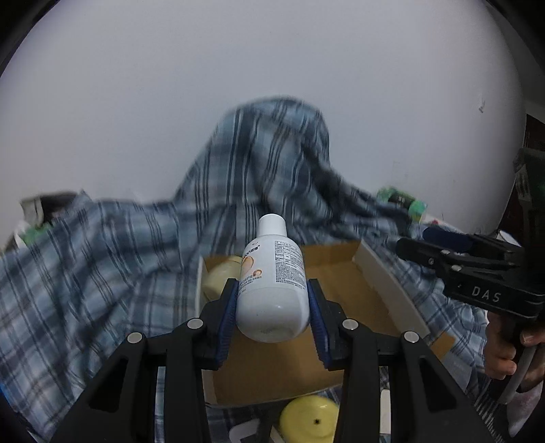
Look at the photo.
Q: Measured side to side, is the white bottle larger than 0.02 m?
(A) Yes (B) No
A: A
Q: At what distance from the camera does the open cardboard box appear?
(A) 0.286 m (B) 0.135 m
A: A
Q: Can you see whether the white bottle or the blue plaid cloth is farther from the camera?
(A) the white bottle (B) the blue plaid cloth
A: B
